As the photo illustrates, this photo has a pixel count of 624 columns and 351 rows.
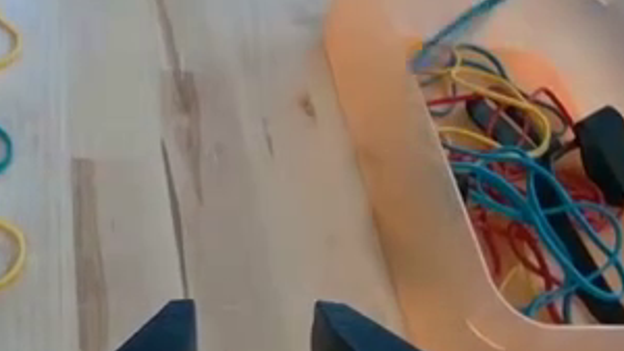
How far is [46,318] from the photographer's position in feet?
0.800

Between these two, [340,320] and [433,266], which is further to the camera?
[433,266]

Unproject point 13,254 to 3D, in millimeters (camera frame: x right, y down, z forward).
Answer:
(-119, 31, 256)

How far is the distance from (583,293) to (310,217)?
0.129 meters

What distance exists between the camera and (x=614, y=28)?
460 millimetres

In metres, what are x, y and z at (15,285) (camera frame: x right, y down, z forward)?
(-0.115, 0.042, 0.248)

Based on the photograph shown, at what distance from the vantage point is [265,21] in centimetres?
41.3

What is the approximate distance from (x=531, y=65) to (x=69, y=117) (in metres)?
0.306

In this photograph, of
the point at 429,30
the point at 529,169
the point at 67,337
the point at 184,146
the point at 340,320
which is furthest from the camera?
the point at 429,30

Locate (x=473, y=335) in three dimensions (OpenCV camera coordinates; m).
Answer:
(0.058, 0.060, 0.260)

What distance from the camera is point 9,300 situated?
24.3 cm

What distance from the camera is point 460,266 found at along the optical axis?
0.261 meters

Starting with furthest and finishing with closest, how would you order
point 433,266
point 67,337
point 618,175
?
point 618,175
point 433,266
point 67,337

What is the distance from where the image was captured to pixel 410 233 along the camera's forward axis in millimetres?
301

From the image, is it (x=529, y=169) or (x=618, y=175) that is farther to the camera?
(x=618, y=175)

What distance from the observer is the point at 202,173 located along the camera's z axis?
12.53 inches

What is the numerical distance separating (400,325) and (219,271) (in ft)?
0.268

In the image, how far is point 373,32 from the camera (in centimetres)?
35.1

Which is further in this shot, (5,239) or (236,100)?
(236,100)

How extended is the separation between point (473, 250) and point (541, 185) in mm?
117

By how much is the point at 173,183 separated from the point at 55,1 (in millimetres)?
137

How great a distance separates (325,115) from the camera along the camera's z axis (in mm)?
375

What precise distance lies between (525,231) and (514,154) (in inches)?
1.66
